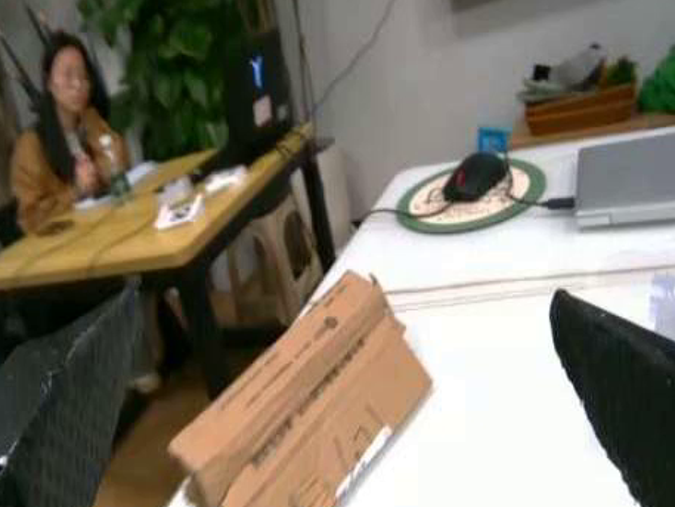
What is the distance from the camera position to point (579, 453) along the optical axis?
0.352 metres

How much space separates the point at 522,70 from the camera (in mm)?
2334

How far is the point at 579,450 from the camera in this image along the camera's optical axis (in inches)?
13.97

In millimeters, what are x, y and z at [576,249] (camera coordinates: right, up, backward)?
(266, 3, -558)

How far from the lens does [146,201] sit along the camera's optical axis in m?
1.530

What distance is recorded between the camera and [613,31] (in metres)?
2.154

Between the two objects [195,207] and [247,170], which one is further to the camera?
[247,170]

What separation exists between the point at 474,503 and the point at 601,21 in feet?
7.392

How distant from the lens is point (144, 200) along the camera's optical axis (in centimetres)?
157.1

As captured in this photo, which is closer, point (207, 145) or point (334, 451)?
point (334, 451)

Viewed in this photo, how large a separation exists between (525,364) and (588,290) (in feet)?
0.356

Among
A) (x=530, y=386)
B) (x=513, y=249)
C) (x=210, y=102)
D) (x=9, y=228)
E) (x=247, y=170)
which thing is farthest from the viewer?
(x=210, y=102)

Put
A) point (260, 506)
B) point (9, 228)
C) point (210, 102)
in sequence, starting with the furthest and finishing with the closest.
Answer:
1. point (210, 102)
2. point (9, 228)
3. point (260, 506)

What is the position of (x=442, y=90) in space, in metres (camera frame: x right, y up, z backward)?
(0.521, 0.611, -2.505)

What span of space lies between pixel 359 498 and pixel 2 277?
1.416 meters

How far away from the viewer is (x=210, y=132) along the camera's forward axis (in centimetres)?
239.2

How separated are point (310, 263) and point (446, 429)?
202.4 cm

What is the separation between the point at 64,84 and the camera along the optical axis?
1.806 metres

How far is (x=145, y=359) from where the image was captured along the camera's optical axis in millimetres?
2014

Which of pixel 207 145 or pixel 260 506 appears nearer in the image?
pixel 260 506

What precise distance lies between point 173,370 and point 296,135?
1142mm

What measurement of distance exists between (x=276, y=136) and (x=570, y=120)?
1.223m

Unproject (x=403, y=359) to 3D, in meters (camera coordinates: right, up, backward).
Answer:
(0.060, -0.073, -0.439)
